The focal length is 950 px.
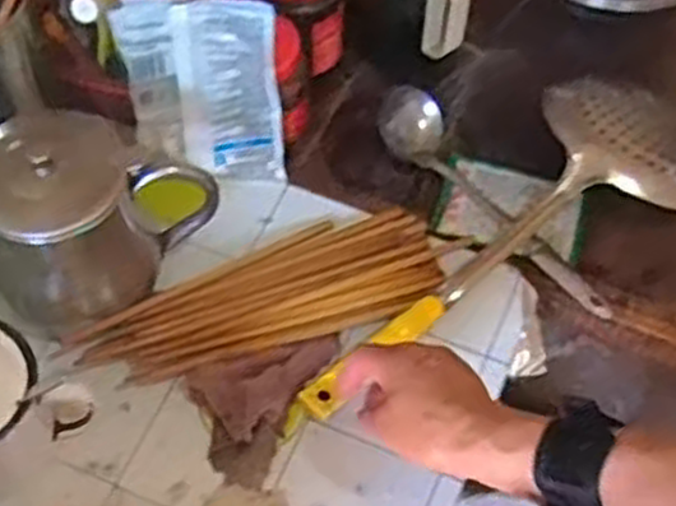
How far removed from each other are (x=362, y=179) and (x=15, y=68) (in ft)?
0.994

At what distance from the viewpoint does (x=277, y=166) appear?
30.89 inches

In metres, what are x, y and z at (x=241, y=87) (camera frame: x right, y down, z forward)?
(-0.073, -0.123, 0.729)

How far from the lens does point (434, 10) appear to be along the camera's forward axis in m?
0.822

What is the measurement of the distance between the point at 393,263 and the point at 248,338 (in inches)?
5.12

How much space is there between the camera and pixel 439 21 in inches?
32.42

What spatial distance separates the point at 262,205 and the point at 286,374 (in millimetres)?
167

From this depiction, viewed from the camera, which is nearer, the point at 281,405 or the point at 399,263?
the point at 281,405

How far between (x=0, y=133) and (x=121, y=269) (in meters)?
0.128

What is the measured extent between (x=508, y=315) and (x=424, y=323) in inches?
3.44

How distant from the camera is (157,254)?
69.6 cm

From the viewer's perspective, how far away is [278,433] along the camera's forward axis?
25.77 inches

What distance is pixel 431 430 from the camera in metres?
0.501

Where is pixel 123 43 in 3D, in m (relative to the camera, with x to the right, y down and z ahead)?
(-0.157, -0.151, 0.706)

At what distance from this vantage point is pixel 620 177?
76.1cm

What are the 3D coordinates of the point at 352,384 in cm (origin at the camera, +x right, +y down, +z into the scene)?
(0.9, 8.0, 57.4)

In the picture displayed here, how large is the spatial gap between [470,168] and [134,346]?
33.5cm

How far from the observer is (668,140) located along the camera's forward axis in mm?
804

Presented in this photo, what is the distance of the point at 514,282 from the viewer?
744 mm
